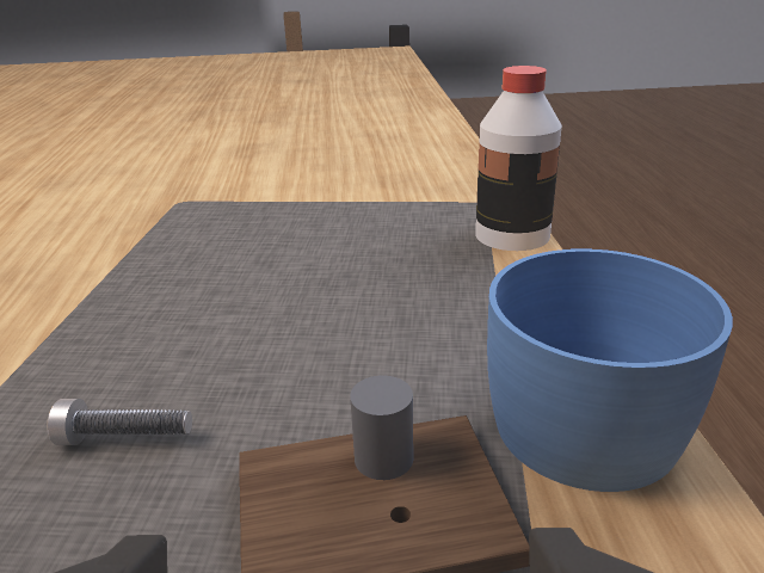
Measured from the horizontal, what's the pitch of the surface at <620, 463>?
81°.
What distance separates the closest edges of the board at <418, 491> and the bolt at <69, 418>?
3 centimeters.
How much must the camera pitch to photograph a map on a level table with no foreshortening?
61°.
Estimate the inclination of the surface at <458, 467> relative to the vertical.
90°.
